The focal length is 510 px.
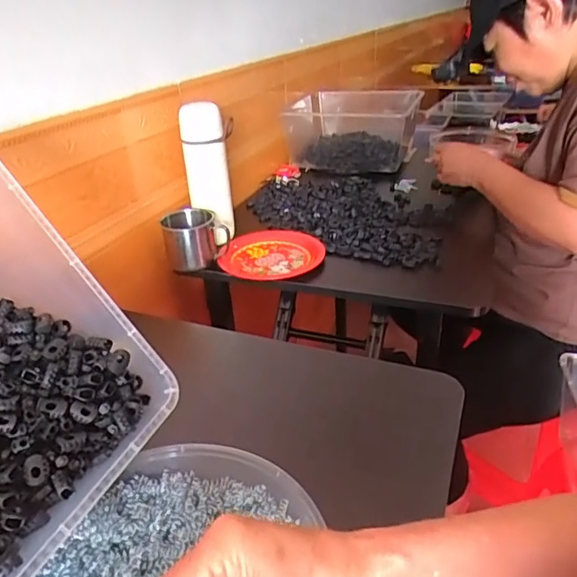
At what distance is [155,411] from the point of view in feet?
1.459

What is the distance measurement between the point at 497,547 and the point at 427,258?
554mm

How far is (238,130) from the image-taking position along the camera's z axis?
1201 millimetres

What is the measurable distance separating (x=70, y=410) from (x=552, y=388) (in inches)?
31.53

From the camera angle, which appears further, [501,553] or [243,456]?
[243,456]

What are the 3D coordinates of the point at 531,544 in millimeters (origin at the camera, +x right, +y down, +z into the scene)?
(146, 153, 304)

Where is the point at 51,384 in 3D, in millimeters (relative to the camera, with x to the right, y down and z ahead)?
(-195, 79, 415)

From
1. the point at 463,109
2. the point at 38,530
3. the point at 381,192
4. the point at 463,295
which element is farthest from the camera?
the point at 463,109

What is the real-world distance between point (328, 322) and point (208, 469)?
4.493 feet

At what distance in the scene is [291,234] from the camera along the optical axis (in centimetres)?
89.1

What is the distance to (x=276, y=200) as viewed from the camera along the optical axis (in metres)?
1.032

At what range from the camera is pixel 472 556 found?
0.294 meters

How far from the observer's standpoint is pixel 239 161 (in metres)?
1.286

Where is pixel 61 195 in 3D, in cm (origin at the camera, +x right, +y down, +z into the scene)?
(-29.8, -12.2, 66.6)

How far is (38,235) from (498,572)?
41.6 centimetres

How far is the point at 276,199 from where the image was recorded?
1037 millimetres

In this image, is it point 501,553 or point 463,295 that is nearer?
point 501,553

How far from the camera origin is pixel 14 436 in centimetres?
39.0

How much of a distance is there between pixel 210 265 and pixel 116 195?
175 mm

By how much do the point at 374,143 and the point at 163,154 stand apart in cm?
59.2

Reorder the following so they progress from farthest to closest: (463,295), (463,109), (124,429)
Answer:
(463,109), (463,295), (124,429)

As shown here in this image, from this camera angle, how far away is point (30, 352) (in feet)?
1.400

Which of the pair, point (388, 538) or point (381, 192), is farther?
point (381, 192)
